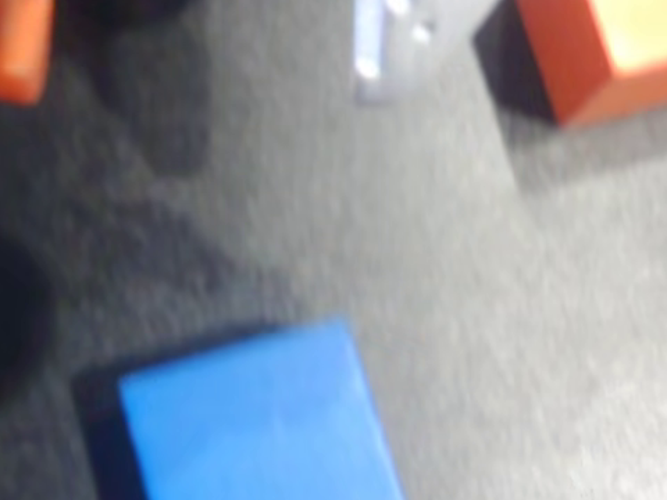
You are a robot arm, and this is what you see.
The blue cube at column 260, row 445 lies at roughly 4.8 in from the camera.
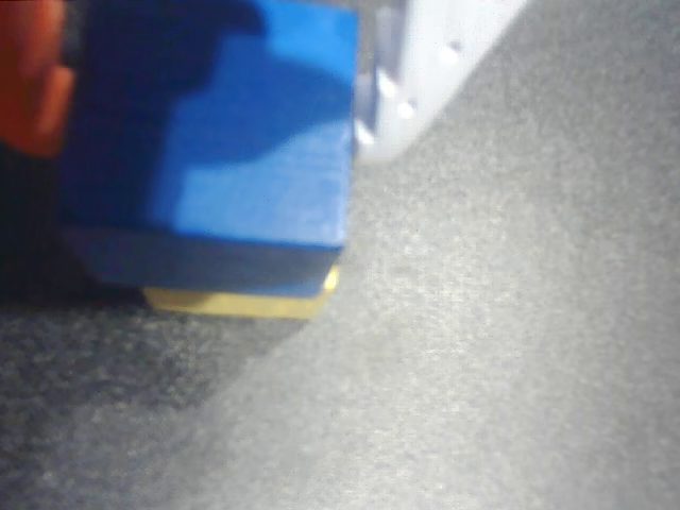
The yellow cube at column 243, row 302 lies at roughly 4.5 in from the camera.
